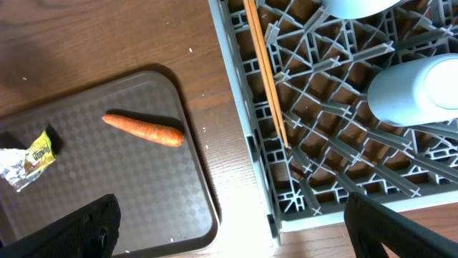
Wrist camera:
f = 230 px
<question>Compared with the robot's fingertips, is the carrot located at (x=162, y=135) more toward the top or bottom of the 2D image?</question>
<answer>top</answer>
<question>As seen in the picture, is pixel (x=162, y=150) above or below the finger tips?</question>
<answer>above</answer>
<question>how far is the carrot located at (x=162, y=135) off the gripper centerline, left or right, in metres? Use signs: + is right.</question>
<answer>-0.098</answer>
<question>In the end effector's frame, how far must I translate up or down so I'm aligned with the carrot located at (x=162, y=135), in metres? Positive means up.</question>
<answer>-0.083</answer>
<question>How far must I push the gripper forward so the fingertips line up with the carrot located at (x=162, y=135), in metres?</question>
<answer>0.240</answer>
